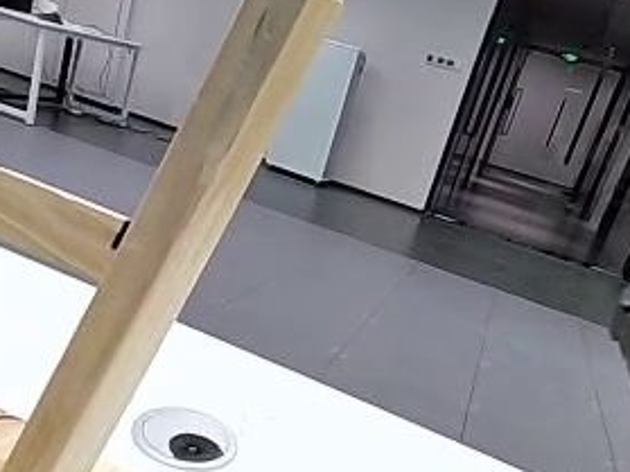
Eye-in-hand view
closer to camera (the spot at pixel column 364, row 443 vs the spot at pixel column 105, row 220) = the spot at pixel column 105, row 220
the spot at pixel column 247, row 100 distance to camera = 21 centimetres
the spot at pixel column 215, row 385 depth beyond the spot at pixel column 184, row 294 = 19 centimetres
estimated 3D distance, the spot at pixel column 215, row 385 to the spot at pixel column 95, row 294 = 23 centimetres
